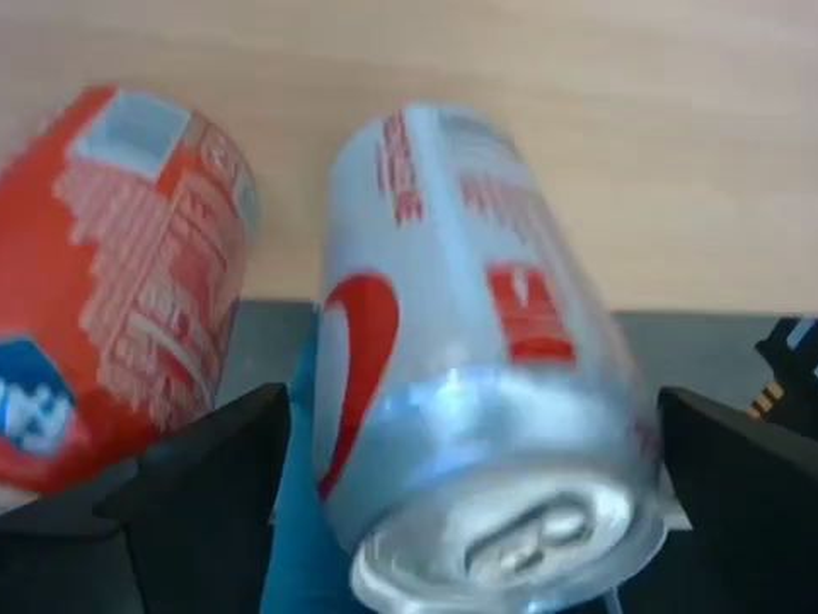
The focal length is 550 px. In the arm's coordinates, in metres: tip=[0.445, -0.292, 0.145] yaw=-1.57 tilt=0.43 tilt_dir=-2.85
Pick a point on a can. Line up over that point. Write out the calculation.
Can: at (484, 423)
Where the gripper would land: (475, 408)
Gap right in the image ≈ -0.003 m
Gap up in the image ≈ 0.018 m (as if seen from straight overhead; perspective puts the point's pixel below the landing spot)
Image right, in the arm's axes = (cos(yaw), sin(yaw)) = (cos(-1.57), sin(-1.57)) = (0.001, -1.000)
Image up, in the arm's axes = (-sin(yaw), cos(yaw)) = (1.000, 0.001)
Move = gap right × image right + gap up × image up = -0.003 × (0.001, -1.000) + 0.018 × (1.000, 0.001) = (0.018, 0.003) m
New position = tip + move = (0.445, -0.292) + (0.018, 0.003) = (0.463, -0.289) m
Distance to move = √(0.018² + 0.003²) = 0.018 m
Lined up before moving (within 0.02 m)? 0.018 < 0.02, so yes
